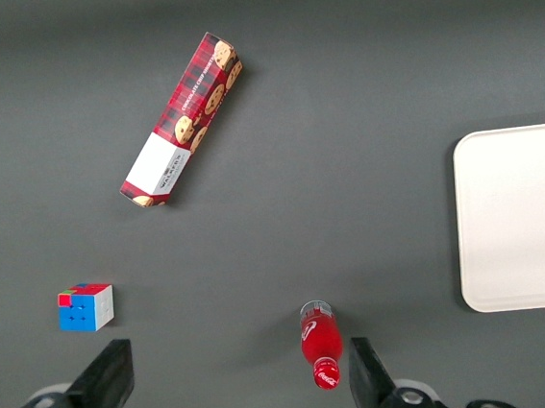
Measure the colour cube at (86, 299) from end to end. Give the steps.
True span ≈ 7.4 cm
Edges: (86, 283), (86, 331)
Span in pixels = 331 - 283 = 48 px
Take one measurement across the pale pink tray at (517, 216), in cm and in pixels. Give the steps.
True span ≈ 26.7 cm
Edges: (510, 128), (520, 309)
Span in pixels = sqrt((520 - 510)^2 + (309 - 128)^2) = 181 px
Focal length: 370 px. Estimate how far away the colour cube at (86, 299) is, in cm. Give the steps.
Depth = focal length * true span / span in pixels = 370 * 7.4 / 48 = 57.0 cm
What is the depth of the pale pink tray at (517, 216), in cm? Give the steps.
Depth = focal length * true span / span in pixels = 370 * 26.7 / 181 = 54.6 cm
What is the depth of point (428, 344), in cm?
56.6
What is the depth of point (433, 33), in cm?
52.4
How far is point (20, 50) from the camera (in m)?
0.558
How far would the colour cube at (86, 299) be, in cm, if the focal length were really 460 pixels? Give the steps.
Depth = focal length * true span / span in pixels = 460 * 7.4 / 48 = 70.9 cm
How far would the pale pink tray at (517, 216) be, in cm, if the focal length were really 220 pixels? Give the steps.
Depth = focal length * true span / span in pixels = 220 * 26.7 / 181 = 32.5 cm
